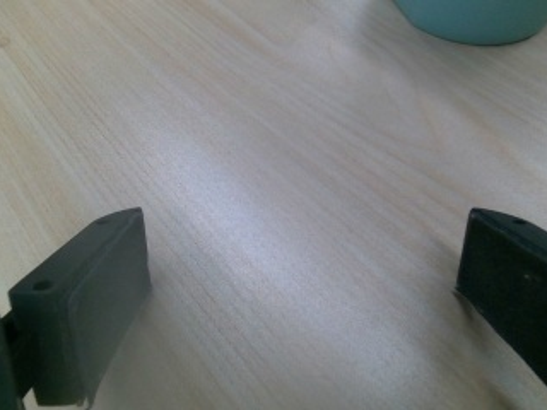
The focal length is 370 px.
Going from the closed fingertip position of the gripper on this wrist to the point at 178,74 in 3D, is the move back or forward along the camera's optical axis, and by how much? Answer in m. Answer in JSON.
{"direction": "forward", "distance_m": 0.025}

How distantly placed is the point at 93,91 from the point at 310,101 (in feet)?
0.26

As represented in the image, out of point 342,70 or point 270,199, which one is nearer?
point 270,199

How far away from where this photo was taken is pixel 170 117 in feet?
0.42

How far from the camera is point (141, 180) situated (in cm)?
11.6

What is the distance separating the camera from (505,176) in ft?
0.38

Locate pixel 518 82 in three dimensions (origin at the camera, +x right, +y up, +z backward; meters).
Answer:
(0.090, 0.045, -0.136)

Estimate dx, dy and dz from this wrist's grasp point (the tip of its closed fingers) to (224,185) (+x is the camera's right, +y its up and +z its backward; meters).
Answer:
(-0.023, 0.012, -0.003)

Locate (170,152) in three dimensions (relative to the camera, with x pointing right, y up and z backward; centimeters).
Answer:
(-3.4, 1.7, -12.1)

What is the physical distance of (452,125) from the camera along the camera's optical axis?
0.13 m

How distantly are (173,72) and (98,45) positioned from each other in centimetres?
3.6

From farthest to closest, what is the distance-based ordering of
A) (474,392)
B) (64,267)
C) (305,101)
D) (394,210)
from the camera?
1. (305,101)
2. (394,210)
3. (474,392)
4. (64,267)

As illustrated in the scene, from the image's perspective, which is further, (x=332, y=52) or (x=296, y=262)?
(x=332, y=52)

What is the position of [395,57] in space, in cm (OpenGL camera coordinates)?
(4.7, 5.6, -14.2)

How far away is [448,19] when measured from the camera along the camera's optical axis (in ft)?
0.45

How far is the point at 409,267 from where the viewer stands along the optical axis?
0.10 metres

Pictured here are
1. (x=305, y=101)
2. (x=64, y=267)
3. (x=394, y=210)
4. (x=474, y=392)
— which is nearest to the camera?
(x=64, y=267)

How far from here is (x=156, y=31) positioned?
0.490 feet

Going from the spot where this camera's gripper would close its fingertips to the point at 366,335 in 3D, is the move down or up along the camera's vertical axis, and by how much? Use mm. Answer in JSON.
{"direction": "down", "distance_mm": 27}

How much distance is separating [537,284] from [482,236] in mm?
15

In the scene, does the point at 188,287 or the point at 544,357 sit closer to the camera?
the point at 544,357

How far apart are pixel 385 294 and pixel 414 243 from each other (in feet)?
0.06

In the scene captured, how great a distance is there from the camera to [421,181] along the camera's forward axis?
0.12 metres

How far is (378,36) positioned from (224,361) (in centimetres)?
13.1

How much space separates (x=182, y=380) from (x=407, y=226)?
74 mm

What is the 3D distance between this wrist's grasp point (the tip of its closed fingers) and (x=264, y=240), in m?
0.01

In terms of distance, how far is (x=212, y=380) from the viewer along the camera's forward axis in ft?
0.29
